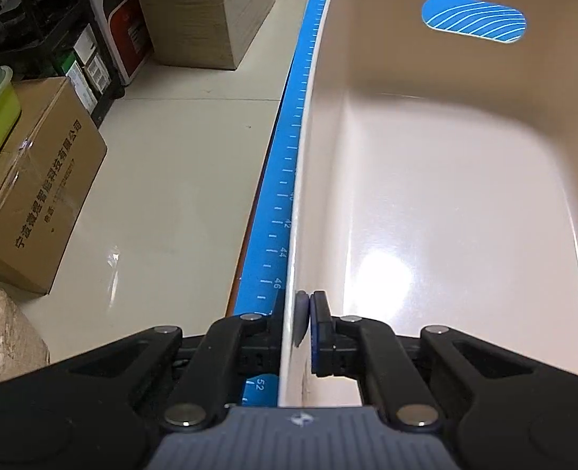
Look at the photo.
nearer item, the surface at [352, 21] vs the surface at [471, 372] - the surface at [471, 372]
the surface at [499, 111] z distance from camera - 26.9 cm
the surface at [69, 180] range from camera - 72.1 cm
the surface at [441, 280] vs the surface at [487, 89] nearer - the surface at [441, 280]
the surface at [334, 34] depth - 19.9 cm
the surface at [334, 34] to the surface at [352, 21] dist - 4.5 cm
